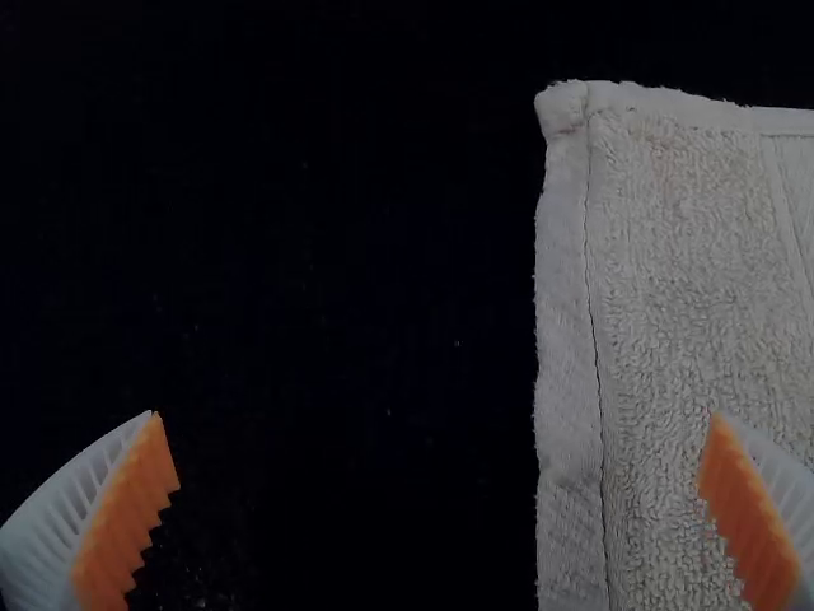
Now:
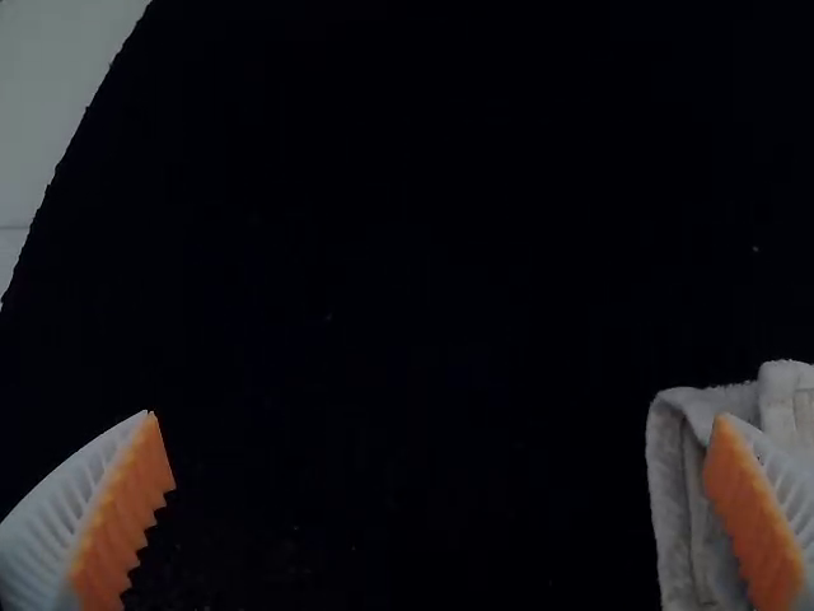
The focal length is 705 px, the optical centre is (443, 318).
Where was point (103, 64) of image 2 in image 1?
out of view
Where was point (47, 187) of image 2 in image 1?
out of view
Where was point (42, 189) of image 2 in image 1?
out of view
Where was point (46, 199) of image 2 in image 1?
out of view
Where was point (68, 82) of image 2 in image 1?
out of view
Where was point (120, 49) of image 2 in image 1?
out of view
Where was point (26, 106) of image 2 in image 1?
out of view
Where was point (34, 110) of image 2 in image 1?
out of view
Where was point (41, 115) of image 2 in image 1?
out of view
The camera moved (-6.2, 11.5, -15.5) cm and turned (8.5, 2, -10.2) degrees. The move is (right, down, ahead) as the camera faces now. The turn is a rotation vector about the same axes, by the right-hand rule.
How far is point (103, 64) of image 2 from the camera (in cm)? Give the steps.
Match in image 1: out of view, so can't triangulate
Depth by eye ≈ 33.8 cm
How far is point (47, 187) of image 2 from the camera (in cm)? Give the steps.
Match in image 1: out of view, so can't triangulate
Depth by eye ≈ 28.2 cm
